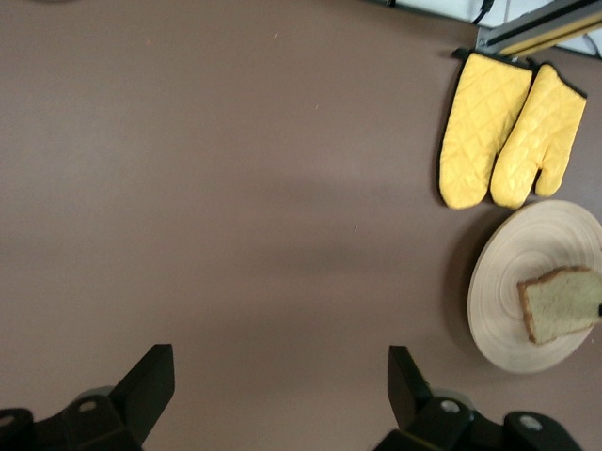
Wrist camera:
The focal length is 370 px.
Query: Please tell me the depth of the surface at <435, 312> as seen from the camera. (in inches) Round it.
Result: The surface at <435, 312> appears at a camera distance of 24 in.
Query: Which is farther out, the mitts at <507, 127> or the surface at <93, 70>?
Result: Measured from the camera, the farther of the mitts at <507, 127> and the surface at <93, 70> is the mitts at <507, 127>.
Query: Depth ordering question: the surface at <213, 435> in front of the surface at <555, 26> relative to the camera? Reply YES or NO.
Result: NO
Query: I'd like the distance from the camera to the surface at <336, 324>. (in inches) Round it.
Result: The estimated depth of the surface at <336, 324> from the camera is 22 in.
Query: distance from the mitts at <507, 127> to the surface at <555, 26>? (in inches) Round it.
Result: Measured point to point, the mitts at <507, 127> and the surface at <555, 26> are 6 in apart.
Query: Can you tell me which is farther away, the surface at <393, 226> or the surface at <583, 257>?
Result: Given the surface at <393, 226> and the surface at <583, 257>, the farther one from the lens is the surface at <583, 257>.
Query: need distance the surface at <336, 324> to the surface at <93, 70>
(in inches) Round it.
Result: In the real scene, the surface at <336, 324> and the surface at <93, 70> are separated by 18 in, point to point.
